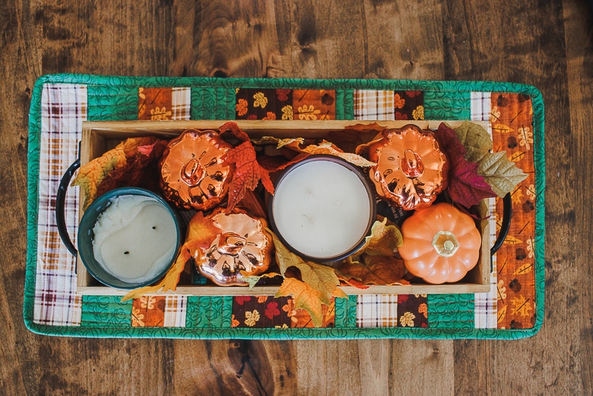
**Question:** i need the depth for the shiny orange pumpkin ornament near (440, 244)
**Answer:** 49.8 centimeters.

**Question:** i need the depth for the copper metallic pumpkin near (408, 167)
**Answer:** 48.0 centimeters.

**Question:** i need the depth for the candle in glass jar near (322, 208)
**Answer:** 47.2 centimeters.

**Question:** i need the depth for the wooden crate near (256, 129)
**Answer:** 52.5 centimeters.

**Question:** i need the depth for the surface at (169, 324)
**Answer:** 63.4 centimeters.

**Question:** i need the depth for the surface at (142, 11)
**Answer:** 69.4 centimeters.

